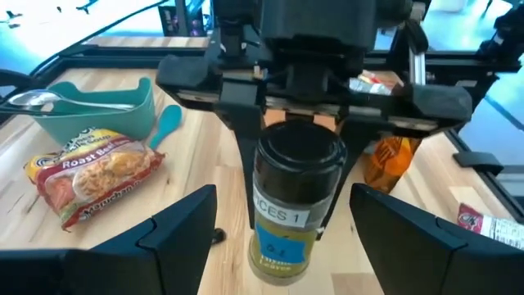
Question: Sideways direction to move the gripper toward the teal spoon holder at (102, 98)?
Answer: left

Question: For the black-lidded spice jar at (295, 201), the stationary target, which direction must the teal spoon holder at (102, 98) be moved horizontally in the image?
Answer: right

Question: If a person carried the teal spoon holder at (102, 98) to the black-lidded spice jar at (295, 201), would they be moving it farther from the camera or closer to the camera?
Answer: closer

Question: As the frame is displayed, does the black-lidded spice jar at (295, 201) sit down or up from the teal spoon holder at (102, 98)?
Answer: down

